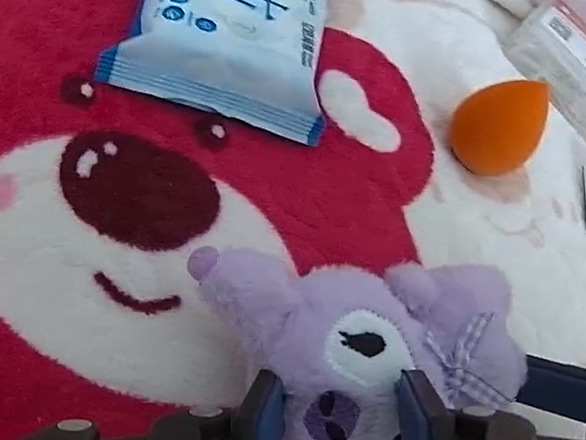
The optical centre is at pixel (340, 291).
In the camera's frame, with x right, y down, z forward, what is the (x, y, z) position of the purple plush toy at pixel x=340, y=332 in cm?
Answer: (0.0, 2.2, 15.6)
Give me the signed offset of the orange sponge egg from the camera along each of the axes x right, y down, z forward, in cm.
Answer: (6.9, -5.1, 25.4)
Identify the blue wipes pack and give its position relative to the camera as x, y, z in cm, using the axes x right, y down, z forward.
Answer: (-3.9, -7.5, 20.2)
